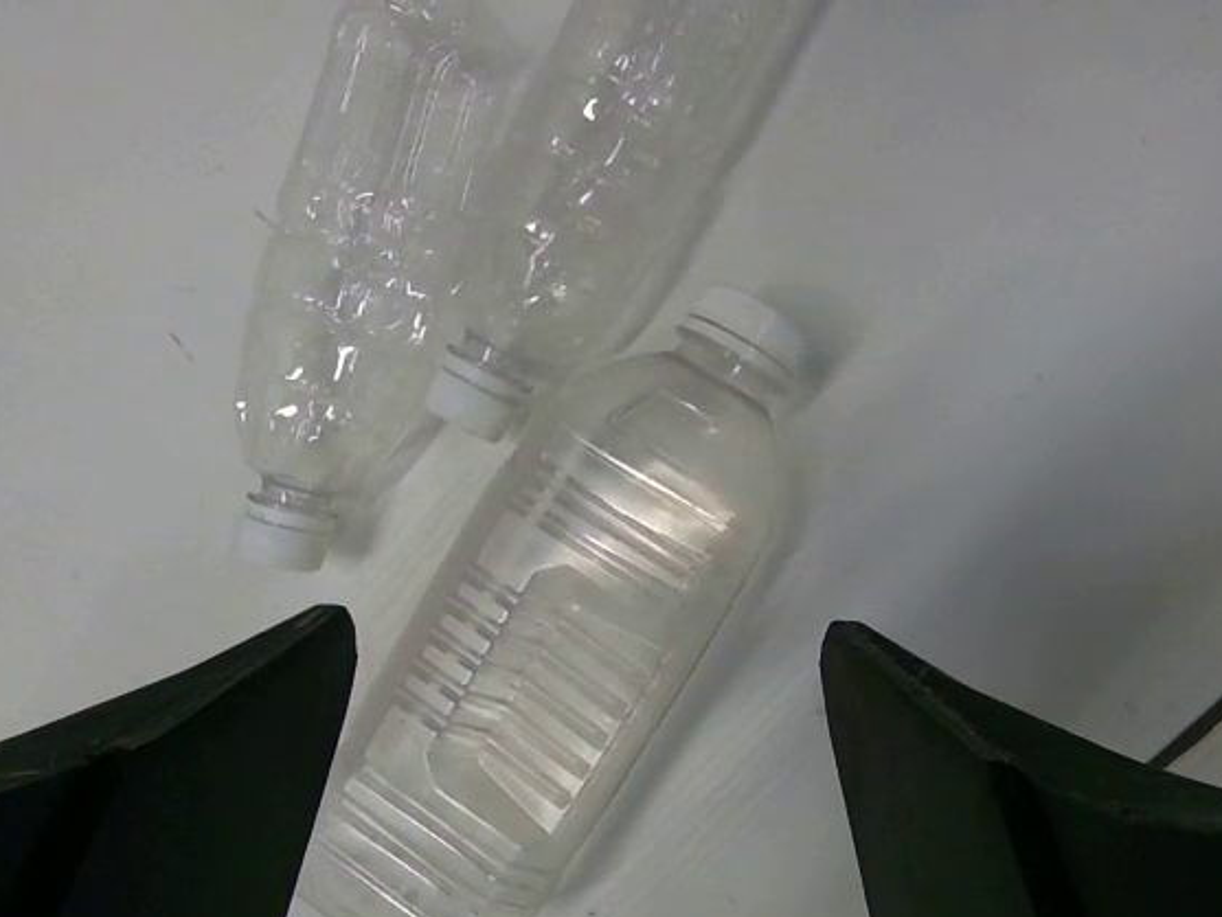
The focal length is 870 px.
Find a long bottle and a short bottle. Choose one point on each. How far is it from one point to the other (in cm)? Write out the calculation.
Long bottle: pixel (582, 593), depth ≈ 24.5 cm
Short bottle: pixel (343, 341), depth ≈ 32.5 cm
Offset in the image plane ≈ 13.0 cm
Depth offset = 32.5 - 24.5 = 8.0 cm
Total distance = √(offset in the image plane² + depth offset²) = √(13.0² + 8.0²) = 15.3 cm
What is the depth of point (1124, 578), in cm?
28.4
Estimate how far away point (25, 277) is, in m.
0.38
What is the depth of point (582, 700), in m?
0.25
